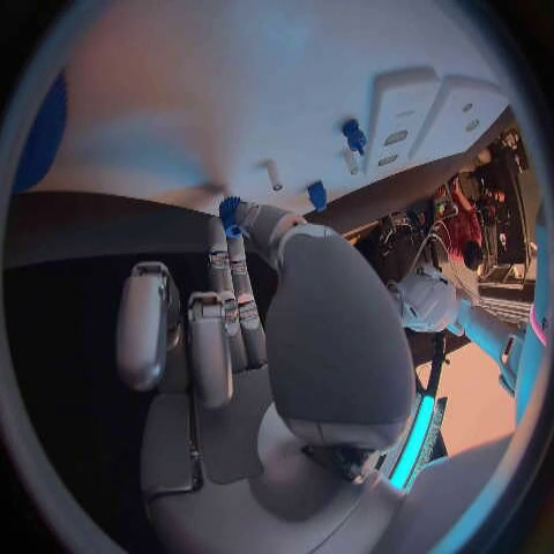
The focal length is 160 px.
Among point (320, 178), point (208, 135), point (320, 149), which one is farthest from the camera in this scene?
point (320, 178)

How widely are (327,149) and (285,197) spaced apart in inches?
2.86

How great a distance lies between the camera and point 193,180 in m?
0.098

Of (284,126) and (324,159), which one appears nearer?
(284,126)

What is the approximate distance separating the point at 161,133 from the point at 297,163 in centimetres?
10.4

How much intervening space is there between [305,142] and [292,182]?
0.050 m

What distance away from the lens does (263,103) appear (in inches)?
2.46

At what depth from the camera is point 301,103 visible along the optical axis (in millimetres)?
67

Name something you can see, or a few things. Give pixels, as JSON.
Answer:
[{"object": "board", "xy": [230, 94]}]

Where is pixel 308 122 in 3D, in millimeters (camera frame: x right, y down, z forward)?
(23, -81, 81)

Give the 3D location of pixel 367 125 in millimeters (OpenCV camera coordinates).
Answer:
(73, -94, 85)

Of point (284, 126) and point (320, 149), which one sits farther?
point (320, 149)

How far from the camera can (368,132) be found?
9.1cm

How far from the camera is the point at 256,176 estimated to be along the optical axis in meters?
0.121

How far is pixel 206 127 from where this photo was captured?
65mm

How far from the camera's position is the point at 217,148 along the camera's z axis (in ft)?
0.265

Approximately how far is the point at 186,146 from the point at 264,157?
0.056 meters

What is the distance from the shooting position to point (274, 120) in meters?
0.075
